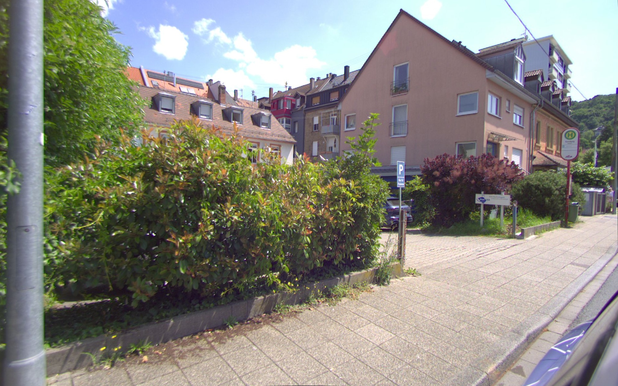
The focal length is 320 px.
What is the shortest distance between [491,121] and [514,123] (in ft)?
12.5

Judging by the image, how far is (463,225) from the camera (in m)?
10.9

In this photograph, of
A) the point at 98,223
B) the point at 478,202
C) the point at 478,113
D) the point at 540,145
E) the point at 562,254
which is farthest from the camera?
the point at 540,145

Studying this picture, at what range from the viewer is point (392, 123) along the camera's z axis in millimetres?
22373

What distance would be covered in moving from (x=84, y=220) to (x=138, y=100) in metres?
4.37

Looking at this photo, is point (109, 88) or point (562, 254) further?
point (562, 254)

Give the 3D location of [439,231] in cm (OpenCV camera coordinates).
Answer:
(485, 147, 1151)

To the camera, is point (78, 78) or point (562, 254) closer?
point (78, 78)

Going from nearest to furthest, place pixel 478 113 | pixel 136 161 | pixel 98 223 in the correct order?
pixel 98 223 < pixel 136 161 < pixel 478 113

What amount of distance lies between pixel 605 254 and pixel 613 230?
5520 mm

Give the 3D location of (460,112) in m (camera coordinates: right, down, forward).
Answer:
(9.19, -4.35, 18.82)

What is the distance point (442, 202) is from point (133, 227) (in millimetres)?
12116

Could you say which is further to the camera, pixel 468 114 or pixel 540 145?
pixel 540 145

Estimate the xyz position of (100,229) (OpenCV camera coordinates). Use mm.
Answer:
(-1540, 295, 2412)

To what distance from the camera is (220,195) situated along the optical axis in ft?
9.70

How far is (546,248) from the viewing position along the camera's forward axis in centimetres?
754

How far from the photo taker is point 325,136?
143 ft

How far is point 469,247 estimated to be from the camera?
25.2ft

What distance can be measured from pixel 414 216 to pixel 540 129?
55.8ft

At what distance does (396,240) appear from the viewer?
9642mm

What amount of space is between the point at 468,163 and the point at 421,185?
3743mm

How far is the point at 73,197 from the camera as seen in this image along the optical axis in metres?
2.50

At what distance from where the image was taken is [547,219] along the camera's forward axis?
10992 millimetres
